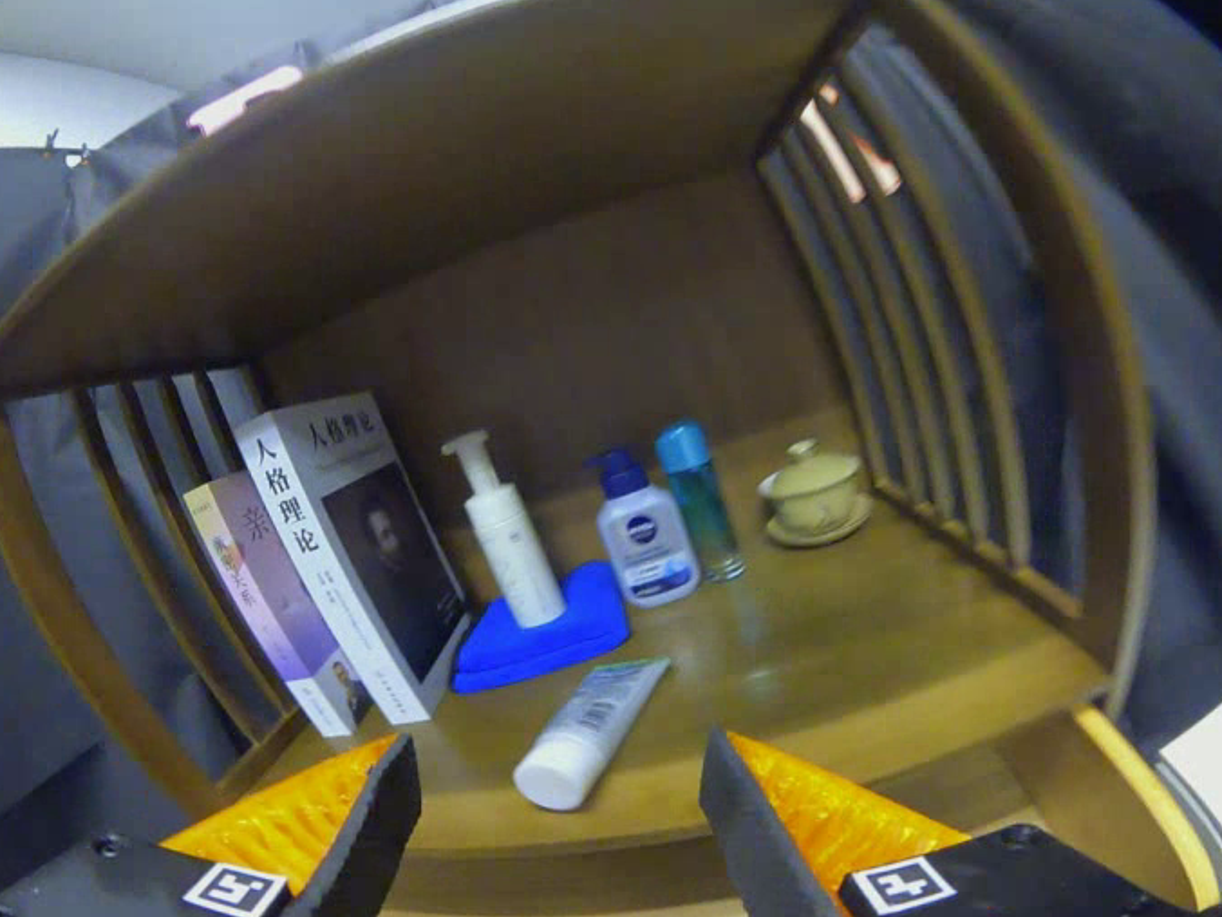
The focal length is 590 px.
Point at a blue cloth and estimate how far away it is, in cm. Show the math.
Position in the image: (508, 652)
Edge pixels: (456, 663), (620, 598)
Size in the image = √((620 - 456)² + (663 - 598)²) = 176 px
Physical size ≈ 13.8 cm
Depth = focal length × physical size / size in the image = 590 × 13.8 / 176 = 46.3 cm
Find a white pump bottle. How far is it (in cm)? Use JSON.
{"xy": [501, 519], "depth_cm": 45.5}
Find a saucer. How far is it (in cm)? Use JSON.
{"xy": [781, 534], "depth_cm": 46.7}
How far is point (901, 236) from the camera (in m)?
0.27
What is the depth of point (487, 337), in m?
0.52
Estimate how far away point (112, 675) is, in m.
0.28
